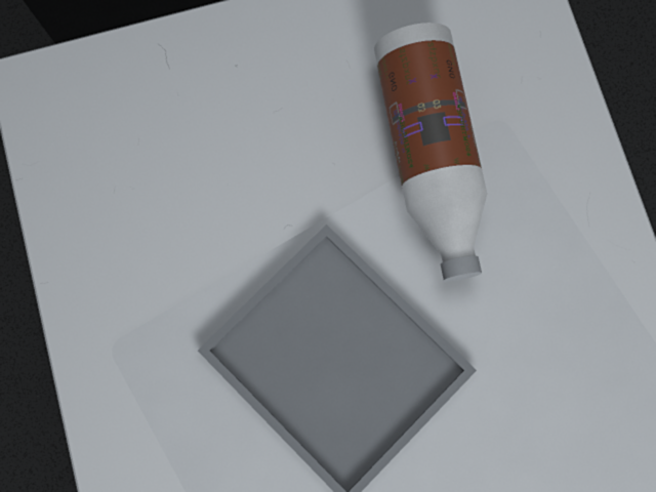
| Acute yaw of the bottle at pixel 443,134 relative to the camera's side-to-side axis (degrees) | 80 deg |
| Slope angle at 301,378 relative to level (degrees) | 0 deg |
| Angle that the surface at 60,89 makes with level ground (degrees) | 0 deg |
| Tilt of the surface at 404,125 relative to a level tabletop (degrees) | 49 deg |
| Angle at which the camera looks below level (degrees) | 79 deg |
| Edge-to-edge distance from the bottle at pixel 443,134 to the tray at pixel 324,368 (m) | 0.034 m |
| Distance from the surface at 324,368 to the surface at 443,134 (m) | 0.205 m |
